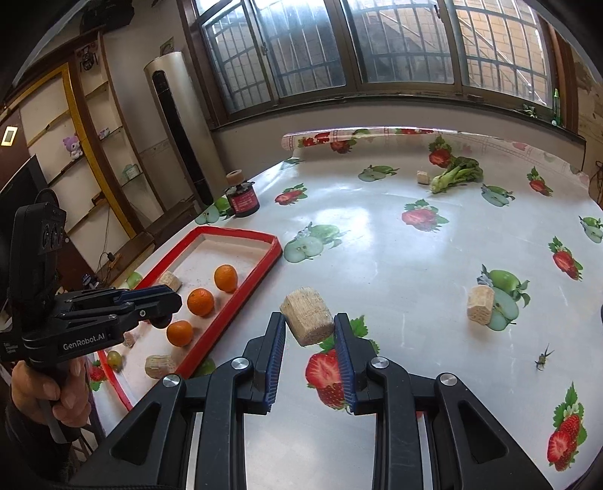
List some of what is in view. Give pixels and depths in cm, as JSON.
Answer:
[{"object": "tan block", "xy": [307, 316], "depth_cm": 12.1}]

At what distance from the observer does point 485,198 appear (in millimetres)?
322

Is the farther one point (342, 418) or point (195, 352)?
point (195, 352)

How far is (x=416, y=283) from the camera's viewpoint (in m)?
0.24

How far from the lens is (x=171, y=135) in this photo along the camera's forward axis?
147.8 centimetres

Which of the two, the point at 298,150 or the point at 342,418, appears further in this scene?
the point at 298,150

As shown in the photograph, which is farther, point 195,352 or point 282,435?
point 195,352

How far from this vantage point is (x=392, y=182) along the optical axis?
0.43 meters

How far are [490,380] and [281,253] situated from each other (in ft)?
1.01

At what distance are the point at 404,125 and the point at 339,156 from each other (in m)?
0.79

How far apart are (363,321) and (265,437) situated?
0.15m

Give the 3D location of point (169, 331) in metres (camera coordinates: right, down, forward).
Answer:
(-0.164, 0.085, 0.230)

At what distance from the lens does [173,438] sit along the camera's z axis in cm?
4.1

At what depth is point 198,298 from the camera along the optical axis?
26.0 cm

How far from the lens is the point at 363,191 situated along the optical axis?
0.42m

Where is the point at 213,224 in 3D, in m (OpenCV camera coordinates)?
(-0.199, -0.076, 0.460)

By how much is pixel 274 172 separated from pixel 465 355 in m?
0.58

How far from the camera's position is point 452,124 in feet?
2.86
